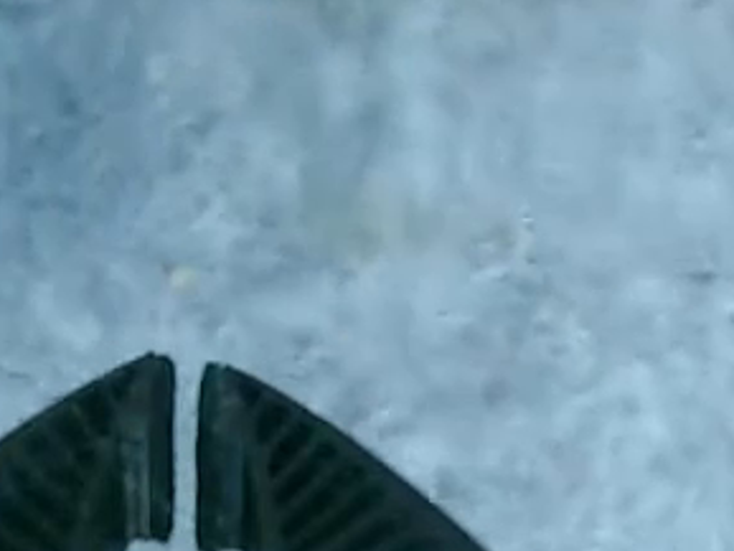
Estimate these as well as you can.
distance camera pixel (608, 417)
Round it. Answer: 6 in
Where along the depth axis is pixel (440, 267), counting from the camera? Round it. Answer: 6 in
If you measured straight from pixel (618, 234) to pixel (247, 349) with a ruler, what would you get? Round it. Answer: 2 in
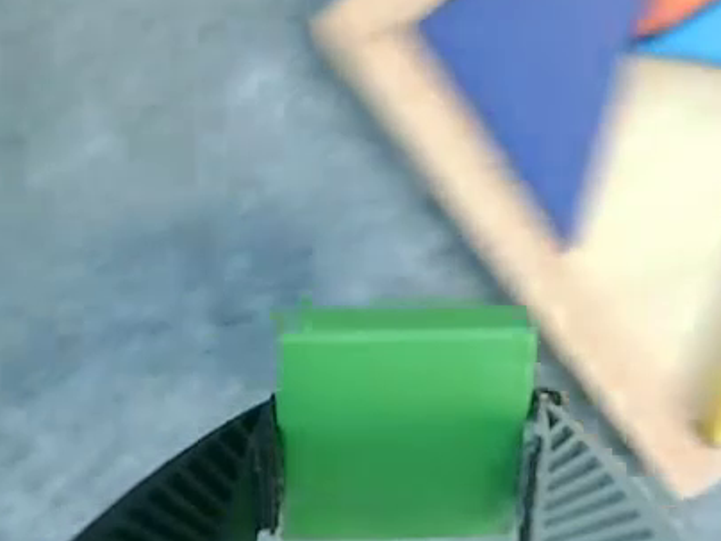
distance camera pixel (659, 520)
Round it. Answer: 4 in
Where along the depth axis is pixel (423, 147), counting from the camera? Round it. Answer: 5 in
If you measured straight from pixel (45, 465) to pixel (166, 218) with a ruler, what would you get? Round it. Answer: 3 in
